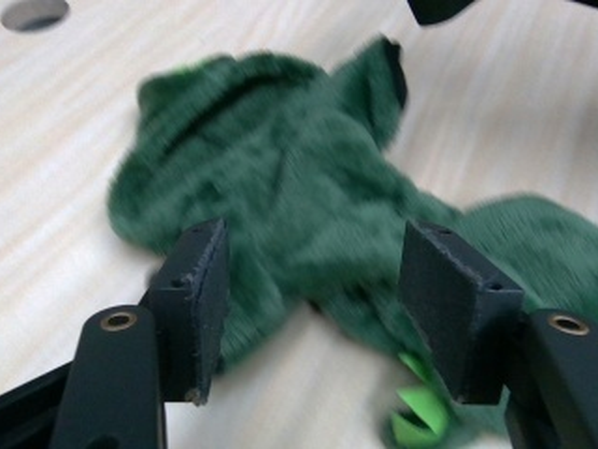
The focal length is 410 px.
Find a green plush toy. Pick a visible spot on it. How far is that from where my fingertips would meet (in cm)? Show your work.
Where the fingertips would meet: at (315, 251), depth ~ 11.4 cm
Green plush toy: at (264, 133), depth ~ 20.3 cm
Forward = object depth - fingertip depth = 20.3 - 11.4 = 8.9 cm
Right of the fingertips ~ -1.8 cm
Down from the fingertips ~ -5.3 cm
Distance = sqrt(forward**2 + right**2 + down**2) = sqrt(8.9**2 + (-1.8)**2 + (-5.3)**2) = 10.5 cm
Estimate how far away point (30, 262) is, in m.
0.200
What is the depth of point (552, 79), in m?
0.282
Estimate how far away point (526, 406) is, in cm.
6.8
